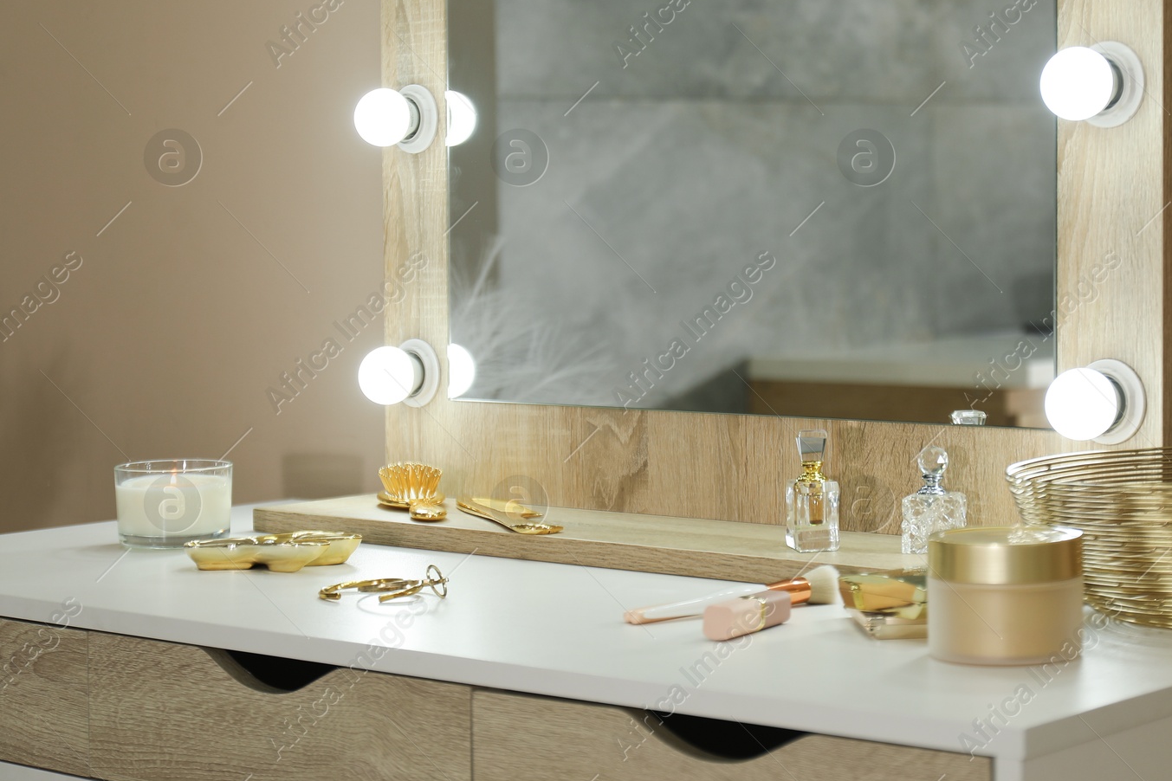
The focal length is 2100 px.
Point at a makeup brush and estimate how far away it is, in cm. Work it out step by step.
Location: (797, 594)
Edge pixels: (625, 616), (836, 580)
Size in pixels = √((836 − 625)² + (616 − 580)²) = 214 px
Actual size ≈ 12.8 cm
Depth = focal length × actual size ÷ size in pixels = 2100 × 12.8 ÷ 214 = 125.6 cm
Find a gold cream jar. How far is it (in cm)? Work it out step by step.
Location: (1005, 594)
Edge pixels: (929, 605), (1081, 583)
Size in pixels = √((1081 − 929)² + (605 − 583)²) = 154 px
Actual size ≈ 8.1 cm
Depth = focal length × actual size ÷ size in pixels = 2100 × 8.1 ÷ 154 = 110.5 cm
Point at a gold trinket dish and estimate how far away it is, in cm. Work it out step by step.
Location: (274, 551)
Edge pixels: (189, 555), (359, 544)
Size in pixels = √((359 − 189)² + (555 − 544)²) = 170 px
Actual size ≈ 11.2 cm
Depth = focal length × actual size ÷ size in pixels = 2100 × 11.2 ÷ 170 = 138.4 cm
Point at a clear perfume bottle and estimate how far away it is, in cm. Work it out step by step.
Location: (811, 500)
Edge pixels: (811, 551), (812, 430)
Size in pixels = √((812 − 811)² + (551 − 430)²) = 121 px
Actual size ≈ 7.8 cm
Depth = focal length × actual size ÷ size in pixels = 2100 × 7.8 ÷ 121 = 135.4 cm
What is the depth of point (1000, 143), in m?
1.371
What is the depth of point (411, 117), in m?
1.638
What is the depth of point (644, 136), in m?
1.535
